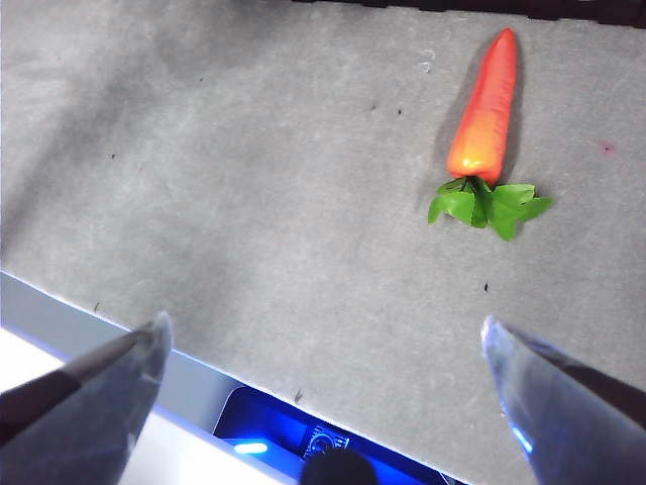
How far should the end effector advance along its axis to be level with the carrot, in centimeters? Answer "null" if you can't see it. ~23.7 cm
